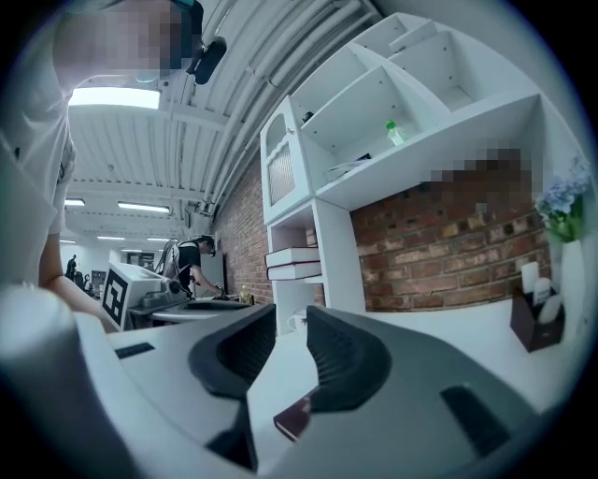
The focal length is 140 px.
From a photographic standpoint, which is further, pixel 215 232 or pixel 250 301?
pixel 215 232

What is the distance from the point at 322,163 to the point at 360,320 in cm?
58.8

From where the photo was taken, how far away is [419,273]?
0.41 meters

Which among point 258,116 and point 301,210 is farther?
point 258,116

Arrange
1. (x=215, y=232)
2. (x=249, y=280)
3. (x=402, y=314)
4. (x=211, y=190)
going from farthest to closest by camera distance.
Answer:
(x=215, y=232) > (x=211, y=190) > (x=249, y=280) > (x=402, y=314)

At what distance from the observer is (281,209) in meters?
0.54

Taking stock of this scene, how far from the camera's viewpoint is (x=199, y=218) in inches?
130.46

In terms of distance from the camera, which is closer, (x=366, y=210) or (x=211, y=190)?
(x=366, y=210)

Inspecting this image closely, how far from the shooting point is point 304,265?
0.47 meters

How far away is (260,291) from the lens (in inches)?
54.04

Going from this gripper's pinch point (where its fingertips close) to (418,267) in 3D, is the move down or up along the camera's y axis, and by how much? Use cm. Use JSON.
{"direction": "down", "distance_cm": 4.9}

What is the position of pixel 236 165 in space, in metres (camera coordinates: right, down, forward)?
(-0.776, -1.037, 1.761)

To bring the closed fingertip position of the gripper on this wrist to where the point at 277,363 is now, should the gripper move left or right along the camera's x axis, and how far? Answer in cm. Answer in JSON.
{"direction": "left", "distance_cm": 4.2}

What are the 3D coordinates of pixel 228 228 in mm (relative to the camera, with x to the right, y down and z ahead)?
(-1144, -194, 2388)

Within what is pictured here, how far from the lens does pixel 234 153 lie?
1.58 metres

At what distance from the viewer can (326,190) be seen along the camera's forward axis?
1.310ft

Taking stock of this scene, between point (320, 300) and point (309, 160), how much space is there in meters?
0.71

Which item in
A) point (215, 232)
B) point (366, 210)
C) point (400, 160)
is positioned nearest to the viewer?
point (400, 160)

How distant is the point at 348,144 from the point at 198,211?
3595 millimetres

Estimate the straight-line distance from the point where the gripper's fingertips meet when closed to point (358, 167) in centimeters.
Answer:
36.0

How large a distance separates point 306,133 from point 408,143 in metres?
0.42

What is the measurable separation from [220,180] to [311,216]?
2.14 m

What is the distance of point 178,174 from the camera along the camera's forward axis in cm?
212.0

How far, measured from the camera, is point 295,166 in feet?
1.56

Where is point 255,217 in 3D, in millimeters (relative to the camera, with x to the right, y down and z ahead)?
(-405, -241, 1502)

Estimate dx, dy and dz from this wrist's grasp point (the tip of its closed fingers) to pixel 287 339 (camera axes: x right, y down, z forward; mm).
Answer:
(-15, 355, 403)

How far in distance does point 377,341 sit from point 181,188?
12.122ft
